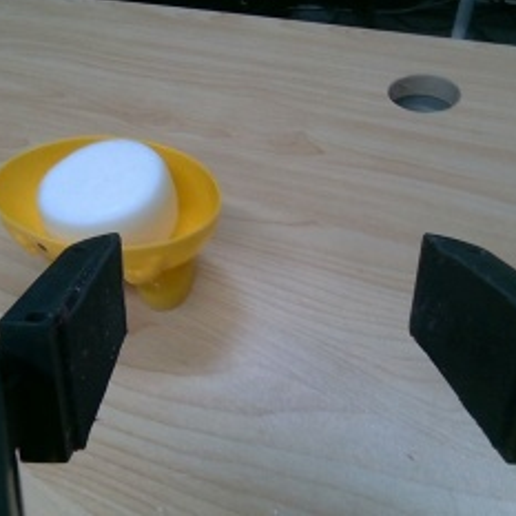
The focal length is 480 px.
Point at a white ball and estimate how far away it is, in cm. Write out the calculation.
Location: (107, 187)
Edges: (38, 192), (173, 192)
Apparent size = 173 - 38 = 135 px
Physical size: about 6.4 cm
Depth = focal length * physical size / apparent size = 480 * 6.4 / 135 = 22.8 cm
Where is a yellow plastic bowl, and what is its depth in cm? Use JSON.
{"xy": [160, 262], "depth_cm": 21.5}
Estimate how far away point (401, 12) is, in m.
1.857
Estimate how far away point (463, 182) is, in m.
0.286
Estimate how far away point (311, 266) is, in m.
0.258
